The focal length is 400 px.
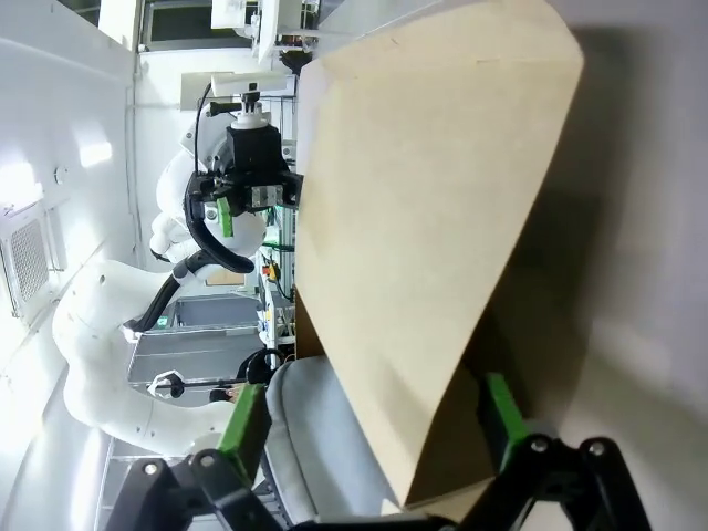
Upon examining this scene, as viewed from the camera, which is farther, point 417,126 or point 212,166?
point 212,166

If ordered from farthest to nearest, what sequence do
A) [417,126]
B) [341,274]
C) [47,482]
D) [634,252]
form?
[47,482] → [341,274] → [417,126] → [634,252]

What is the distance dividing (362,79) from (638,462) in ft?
0.852

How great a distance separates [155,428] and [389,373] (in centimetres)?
93.3

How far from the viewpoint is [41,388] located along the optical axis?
2136 millimetres

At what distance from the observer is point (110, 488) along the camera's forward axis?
269.3 cm

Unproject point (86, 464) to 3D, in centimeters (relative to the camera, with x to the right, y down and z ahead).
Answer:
(-233.2, 166.2, 264.1)

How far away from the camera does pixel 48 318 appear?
238.2 centimetres

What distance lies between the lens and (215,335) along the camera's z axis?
5.087m

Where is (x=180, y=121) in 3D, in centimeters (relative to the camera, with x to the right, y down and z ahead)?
(-244.5, -213.0, 497.6)

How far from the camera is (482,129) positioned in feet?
0.429

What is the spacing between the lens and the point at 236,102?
39.6 cm

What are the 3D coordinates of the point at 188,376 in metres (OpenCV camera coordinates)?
(-1.904, 1.187, 4.204)

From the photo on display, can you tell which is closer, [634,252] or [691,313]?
[691,313]

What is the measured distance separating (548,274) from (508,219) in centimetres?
8.2

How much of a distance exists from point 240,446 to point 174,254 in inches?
81.81

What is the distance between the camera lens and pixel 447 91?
0.499ft

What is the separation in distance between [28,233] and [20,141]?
66.9 centimetres

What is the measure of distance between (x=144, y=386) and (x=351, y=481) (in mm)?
4553

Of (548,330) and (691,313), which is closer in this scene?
(691,313)

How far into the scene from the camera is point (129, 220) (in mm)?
4911

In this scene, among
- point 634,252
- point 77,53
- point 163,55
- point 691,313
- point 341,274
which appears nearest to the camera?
point 691,313

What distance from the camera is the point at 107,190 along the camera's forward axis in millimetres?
4004
